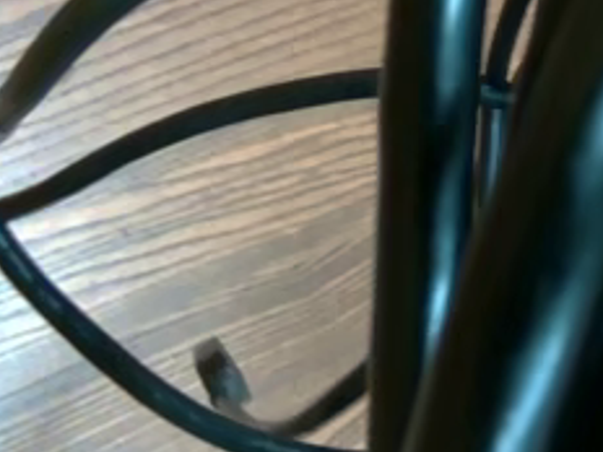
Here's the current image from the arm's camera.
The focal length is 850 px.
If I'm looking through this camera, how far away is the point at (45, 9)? Maybe 47.5 centimeters.
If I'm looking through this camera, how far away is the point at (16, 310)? Maybe 43.7 centimeters.
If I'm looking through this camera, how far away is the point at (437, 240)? Maybe 7.0 centimeters.
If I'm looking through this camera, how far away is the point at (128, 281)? Maybe 46.1 centimeters.
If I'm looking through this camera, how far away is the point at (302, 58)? Maybe 53.4 centimeters.
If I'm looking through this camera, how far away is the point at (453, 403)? Maybe 5.9 centimeters.
